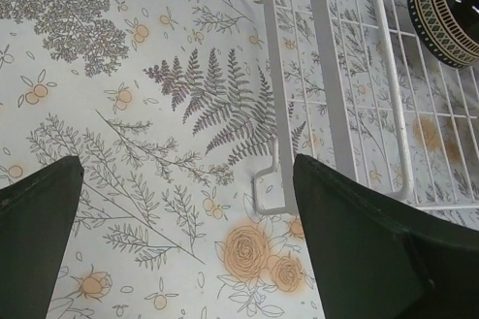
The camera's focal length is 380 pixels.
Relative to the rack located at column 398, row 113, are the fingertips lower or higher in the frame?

In the frame, the fingertips appear lower than the rack located at column 398, row 113.

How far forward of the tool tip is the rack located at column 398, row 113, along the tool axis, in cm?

4.6 cm more.

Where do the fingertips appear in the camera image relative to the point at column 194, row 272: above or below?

In the camera image, the fingertips are above the point at column 194, row 272.

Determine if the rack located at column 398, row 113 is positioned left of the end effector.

no

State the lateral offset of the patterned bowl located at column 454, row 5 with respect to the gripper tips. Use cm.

Best guess: 25.1 cm to the right.

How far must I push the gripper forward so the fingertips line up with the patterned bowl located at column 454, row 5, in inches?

9.1 in.

